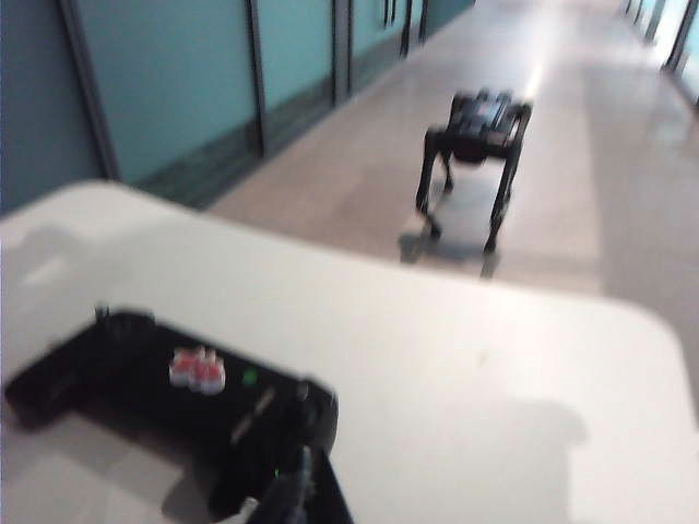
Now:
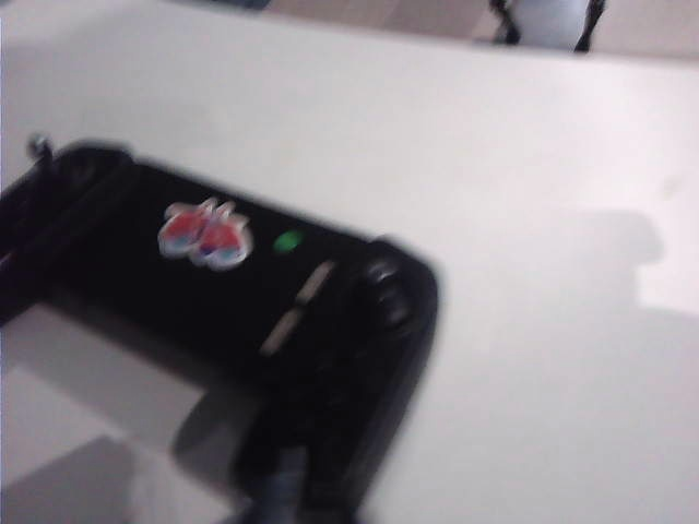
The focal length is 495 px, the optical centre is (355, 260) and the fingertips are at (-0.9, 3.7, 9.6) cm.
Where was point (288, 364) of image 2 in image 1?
[245, 446]
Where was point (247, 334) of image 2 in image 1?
[219, 429]
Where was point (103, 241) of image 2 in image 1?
[132, 371]
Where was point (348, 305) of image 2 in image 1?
[283, 413]
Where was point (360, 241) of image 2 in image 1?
[294, 380]
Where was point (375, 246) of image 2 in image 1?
[302, 382]
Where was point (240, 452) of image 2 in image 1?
[208, 505]
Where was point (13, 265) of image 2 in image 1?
[74, 380]
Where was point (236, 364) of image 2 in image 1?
[214, 447]
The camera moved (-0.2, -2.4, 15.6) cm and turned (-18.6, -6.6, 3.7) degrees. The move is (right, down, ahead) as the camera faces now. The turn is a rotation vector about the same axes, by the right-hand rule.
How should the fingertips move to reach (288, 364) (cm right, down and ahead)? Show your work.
In image 1: (245, 446)
Lens distortion: small
Without the rotation = (245, 446) rotated by (18.6, 6.6, -3.7) degrees = (315, 280)
Shift in y = 280 - 364 = -84 px
Pixels from centre = 280 - 260 = 20 px
Depth = (focal length * move down - pixels from centre * move ahead) / shift = (495 * (-2.4) - 20 * 15.6) / (-84) = (-1188 - 312) / (-84) = -1500 / (-84) = 17.9 cm
Right of the camera = (x - centre x) * depth / focal length = (288 - 355) * 17.9 / 495 = -2.4 cm
Down from the camera = (y - centre y) * depth / focal length = (364 - 260) * 17.9 / 495 = 3.8 cm
Offset = (right, down, depth) - fingertips = (-2.4, 3.8, 17.9) - (-0.9, 3.7, 9.6) = (-1.5, 0.1, 8.3) cm
Is that point where the fingertips would close? no
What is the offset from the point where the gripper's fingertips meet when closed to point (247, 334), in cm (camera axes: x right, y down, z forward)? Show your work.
In image 1: (219, 429)
Lens distortion: small
Without the rotation = (219, 429) rotated by (18.6, 6.6, -3.7) degrees = (290, 266)
Shift in y = 266 - 334 = -68 px
Pixels from centre = 266 - 260 = 6 px
Depth = (focal length * move down - pixels from centre * move ahead) / shift = (495 * (-2.4) - 6 * 15.6) / (-68) = (-1188 - 93.6) / (-68) = -1281.6 / (-68) = 18.8 cm
Right of the camera = (x - centre x) * depth / focal length = (247 - 355) * 18.8 / 495 = -4.1 cm
Down from the camera = (y - centre y) * depth / focal length = (334 - 260) * 18.8 / 495 = 2.8 cm
Offset = (right, down, depth) - fingertips = (-4.1, 2.8, 18.8) - (-0.9, 3.7, 9.6) = (-3.2, -0.9, 9.2) cm
Is that point where the fingertips would close? no
